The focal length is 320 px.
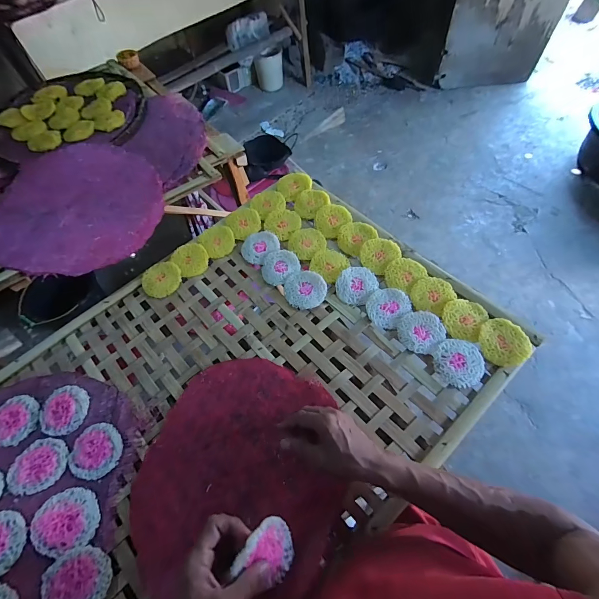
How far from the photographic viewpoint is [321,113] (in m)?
2.275

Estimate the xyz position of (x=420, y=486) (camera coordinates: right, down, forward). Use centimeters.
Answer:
(14.3, 22.1, 37.8)

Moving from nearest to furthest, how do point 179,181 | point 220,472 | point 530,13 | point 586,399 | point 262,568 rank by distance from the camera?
1. point 262,568
2. point 220,472
3. point 179,181
4. point 586,399
5. point 530,13

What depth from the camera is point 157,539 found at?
43.7cm

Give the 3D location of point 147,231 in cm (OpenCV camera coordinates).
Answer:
(-29.9, -13.5, 63.0)

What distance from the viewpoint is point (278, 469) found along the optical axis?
473 mm

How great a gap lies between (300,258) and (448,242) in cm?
134.0

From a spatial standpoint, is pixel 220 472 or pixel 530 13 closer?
pixel 220 472

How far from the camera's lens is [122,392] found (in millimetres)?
543

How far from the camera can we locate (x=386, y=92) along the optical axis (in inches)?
91.19

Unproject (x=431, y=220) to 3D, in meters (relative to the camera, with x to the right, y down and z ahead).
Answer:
(0.732, -0.439, 1.781)

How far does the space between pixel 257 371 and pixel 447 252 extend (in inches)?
58.12

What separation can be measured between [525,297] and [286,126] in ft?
5.894

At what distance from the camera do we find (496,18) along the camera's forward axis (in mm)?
1910

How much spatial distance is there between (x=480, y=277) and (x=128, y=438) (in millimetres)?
1650

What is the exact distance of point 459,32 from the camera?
1963mm

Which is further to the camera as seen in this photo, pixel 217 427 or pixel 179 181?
pixel 179 181

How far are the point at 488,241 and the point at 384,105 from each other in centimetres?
124.0

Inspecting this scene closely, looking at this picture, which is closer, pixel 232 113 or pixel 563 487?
pixel 563 487

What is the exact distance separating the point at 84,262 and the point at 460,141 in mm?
2222

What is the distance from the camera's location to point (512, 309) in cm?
149.0

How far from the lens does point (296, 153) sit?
2.078 m

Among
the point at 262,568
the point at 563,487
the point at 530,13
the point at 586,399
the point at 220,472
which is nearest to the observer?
the point at 262,568
